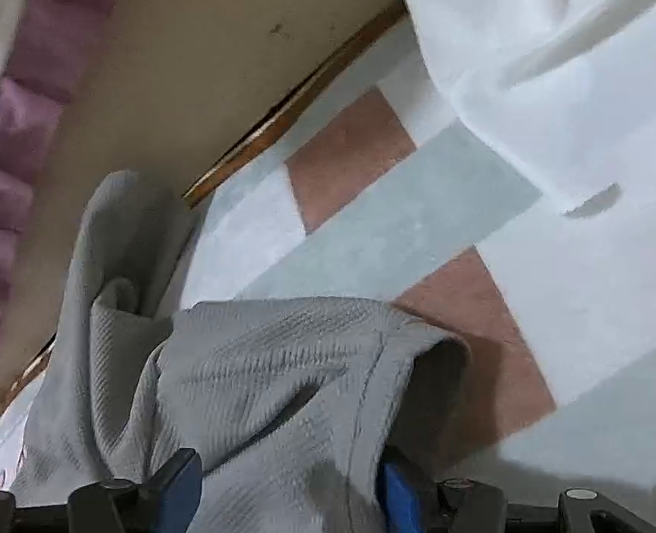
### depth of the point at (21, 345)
Somewhere near 441 millimetres.

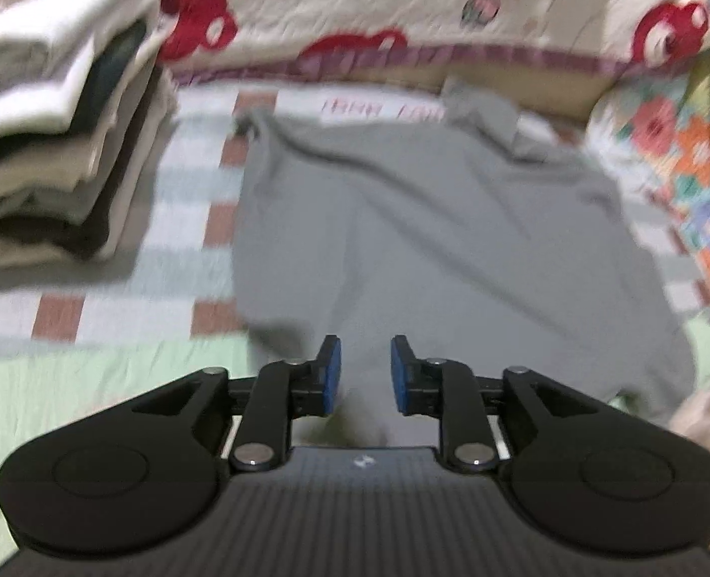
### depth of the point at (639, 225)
Somewhere near 542 millimetres.

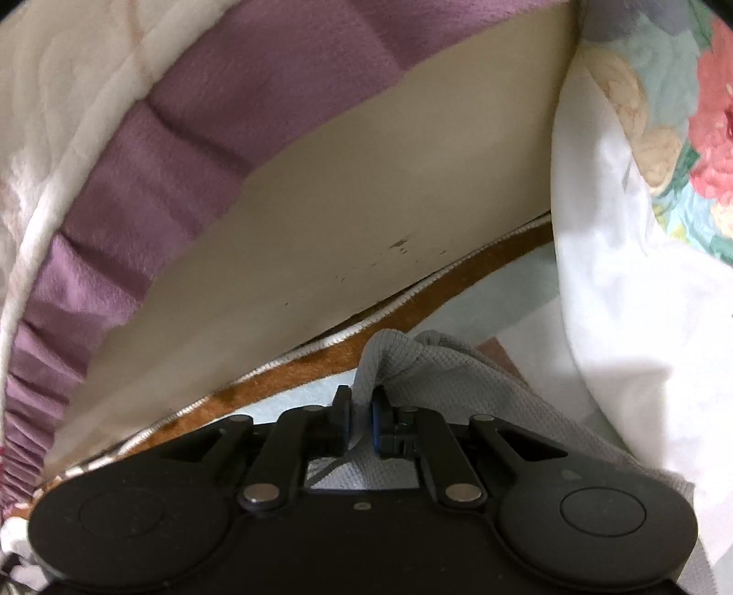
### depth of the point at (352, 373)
Somewhere near 193 millimetres.

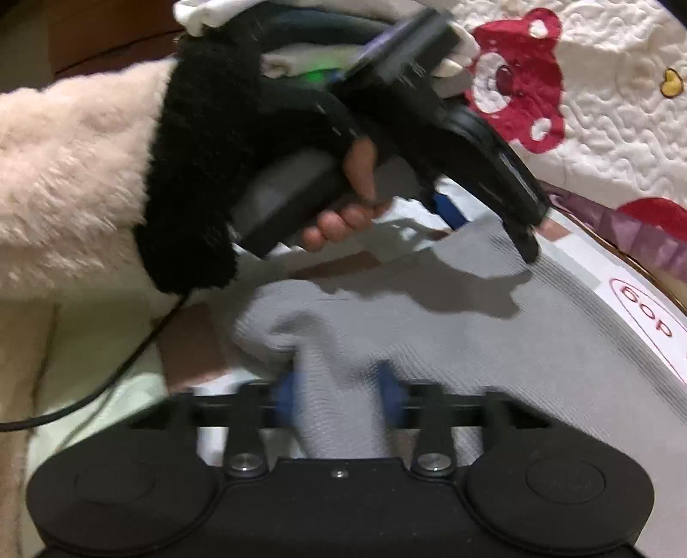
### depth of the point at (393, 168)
Somewhere near 167 millimetres.

